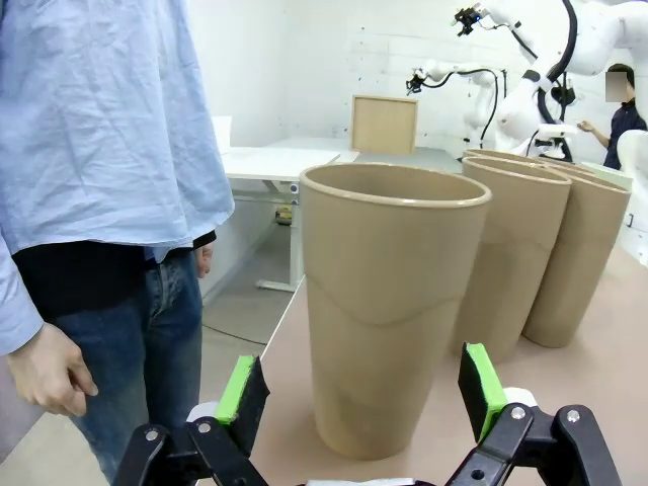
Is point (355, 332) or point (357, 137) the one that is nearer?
point (355, 332)

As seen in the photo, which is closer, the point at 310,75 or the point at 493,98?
the point at 493,98

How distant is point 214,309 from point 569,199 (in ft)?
6.784

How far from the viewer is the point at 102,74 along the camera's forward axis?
0.988ft

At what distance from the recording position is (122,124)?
1.087 ft

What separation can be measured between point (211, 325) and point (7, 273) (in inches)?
69.65

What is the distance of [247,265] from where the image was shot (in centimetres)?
268.9

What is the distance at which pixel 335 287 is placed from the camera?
0.485 ft

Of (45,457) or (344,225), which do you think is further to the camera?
(45,457)

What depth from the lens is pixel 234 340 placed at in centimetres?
180.8

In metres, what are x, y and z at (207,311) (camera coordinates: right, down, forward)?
(-0.695, 0.366, 2.065)

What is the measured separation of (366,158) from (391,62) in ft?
5.459

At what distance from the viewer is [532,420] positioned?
0.266 ft

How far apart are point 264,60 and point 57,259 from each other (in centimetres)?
270.4

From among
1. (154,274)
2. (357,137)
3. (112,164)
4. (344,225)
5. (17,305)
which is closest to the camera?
(344,225)

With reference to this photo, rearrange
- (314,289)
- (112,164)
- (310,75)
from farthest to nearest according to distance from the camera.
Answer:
(310,75) > (112,164) > (314,289)

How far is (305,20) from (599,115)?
118.30 inches

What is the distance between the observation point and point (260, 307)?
7.050 ft

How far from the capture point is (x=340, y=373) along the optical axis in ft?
0.546

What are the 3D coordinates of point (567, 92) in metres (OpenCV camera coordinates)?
(1.375, -0.888, 1.627)

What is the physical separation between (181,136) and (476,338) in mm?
429

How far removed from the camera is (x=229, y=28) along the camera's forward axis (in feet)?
6.140

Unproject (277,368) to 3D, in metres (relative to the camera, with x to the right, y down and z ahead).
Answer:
(-0.036, 0.091, 0.269)
